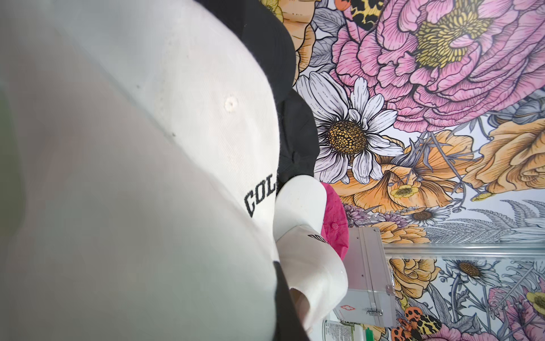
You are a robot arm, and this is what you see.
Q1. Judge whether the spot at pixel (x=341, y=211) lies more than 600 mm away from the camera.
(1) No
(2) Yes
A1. 1

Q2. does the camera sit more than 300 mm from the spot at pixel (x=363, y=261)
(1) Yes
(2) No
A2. 1

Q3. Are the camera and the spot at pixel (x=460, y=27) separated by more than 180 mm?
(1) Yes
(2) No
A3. 1

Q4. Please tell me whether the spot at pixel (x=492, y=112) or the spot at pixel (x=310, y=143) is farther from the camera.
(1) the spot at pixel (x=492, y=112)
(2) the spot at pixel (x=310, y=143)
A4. 1

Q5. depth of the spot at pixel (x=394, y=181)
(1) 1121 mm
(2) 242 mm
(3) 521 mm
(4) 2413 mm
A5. 3

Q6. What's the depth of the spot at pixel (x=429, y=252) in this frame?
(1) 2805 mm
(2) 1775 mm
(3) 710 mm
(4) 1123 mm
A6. 3

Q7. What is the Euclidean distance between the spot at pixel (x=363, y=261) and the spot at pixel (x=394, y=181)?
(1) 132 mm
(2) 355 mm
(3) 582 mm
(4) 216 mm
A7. 4

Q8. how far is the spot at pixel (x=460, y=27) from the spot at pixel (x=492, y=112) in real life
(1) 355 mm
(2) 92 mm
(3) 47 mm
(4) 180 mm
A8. 4

